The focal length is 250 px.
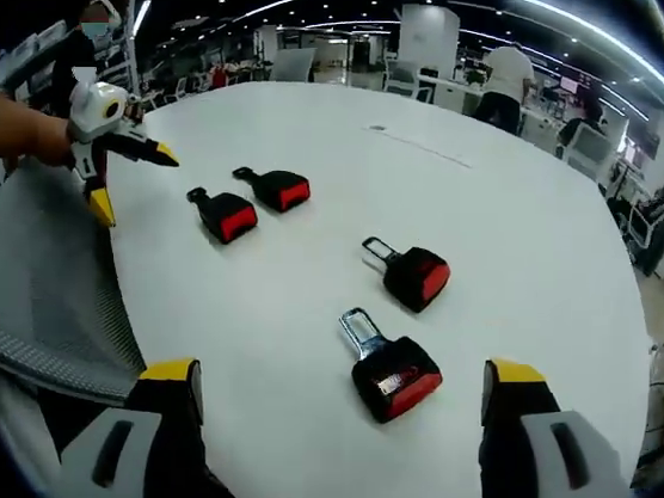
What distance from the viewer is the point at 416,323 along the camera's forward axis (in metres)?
0.198

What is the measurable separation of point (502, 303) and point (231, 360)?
0.830 ft

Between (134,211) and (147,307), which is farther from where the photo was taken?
(134,211)

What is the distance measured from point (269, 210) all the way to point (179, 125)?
2.498 feet

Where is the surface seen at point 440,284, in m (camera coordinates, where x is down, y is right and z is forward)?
(0.032, 0.097, 0.212)

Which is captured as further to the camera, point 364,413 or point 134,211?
point 134,211

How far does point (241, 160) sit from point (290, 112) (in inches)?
13.21

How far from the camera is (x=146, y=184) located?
413 mm

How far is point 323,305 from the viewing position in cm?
21.4

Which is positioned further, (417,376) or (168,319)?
(168,319)

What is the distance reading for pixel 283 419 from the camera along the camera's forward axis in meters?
0.140

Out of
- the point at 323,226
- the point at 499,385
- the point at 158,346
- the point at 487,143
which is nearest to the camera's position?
the point at 499,385

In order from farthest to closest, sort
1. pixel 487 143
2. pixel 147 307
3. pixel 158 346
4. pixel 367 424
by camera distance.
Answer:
1. pixel 487 143
2. pixel 147 307
3. pixel 158 346
4. pixel 367 424

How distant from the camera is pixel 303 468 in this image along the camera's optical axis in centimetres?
11.4

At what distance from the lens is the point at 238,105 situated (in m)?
0.831

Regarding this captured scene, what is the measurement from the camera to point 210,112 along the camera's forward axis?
2.633 feet

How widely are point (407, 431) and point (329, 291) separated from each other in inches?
5.34

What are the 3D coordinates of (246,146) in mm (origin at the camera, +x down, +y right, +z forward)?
(-224, -184, 497)

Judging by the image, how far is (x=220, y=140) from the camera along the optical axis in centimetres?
54.0

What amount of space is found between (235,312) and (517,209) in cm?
44.0

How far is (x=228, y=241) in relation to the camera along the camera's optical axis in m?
0.270

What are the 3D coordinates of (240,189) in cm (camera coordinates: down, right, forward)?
(-9.3, -14.0, 36.6)

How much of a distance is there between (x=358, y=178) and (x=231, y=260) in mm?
236
